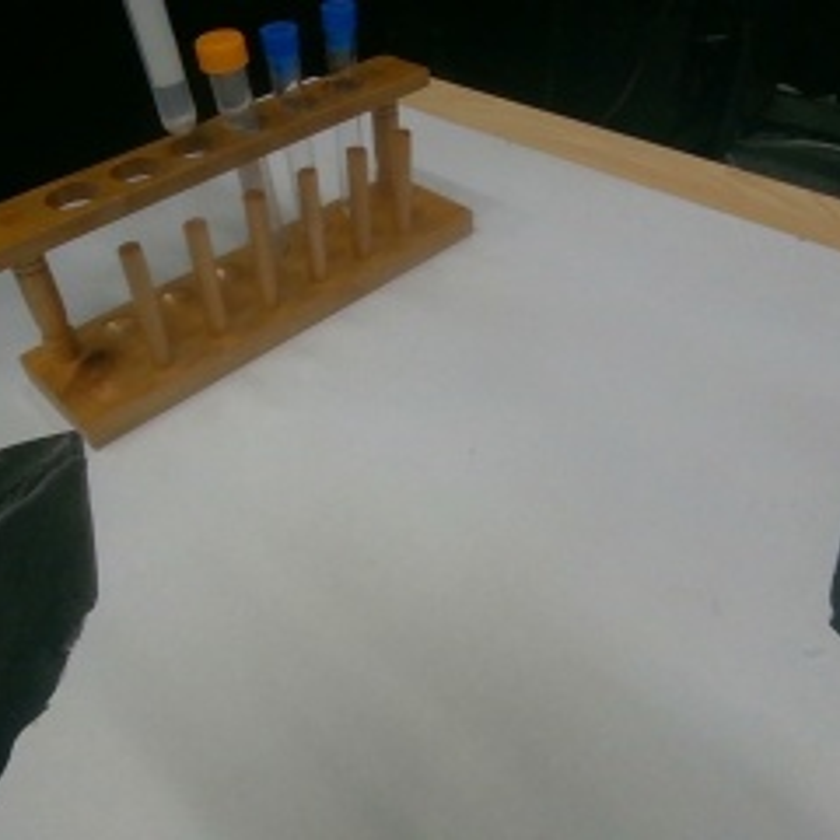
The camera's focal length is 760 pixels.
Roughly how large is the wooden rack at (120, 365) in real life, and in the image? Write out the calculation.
Physical size ≈ 20.4 cm
Opposite edges: (40, 327), (407, 144)
Apparent size = √((407 − 40)² + (327 − 144)²) = 410 px
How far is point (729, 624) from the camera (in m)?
0.250
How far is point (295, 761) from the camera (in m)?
0.225
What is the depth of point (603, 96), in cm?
149.1
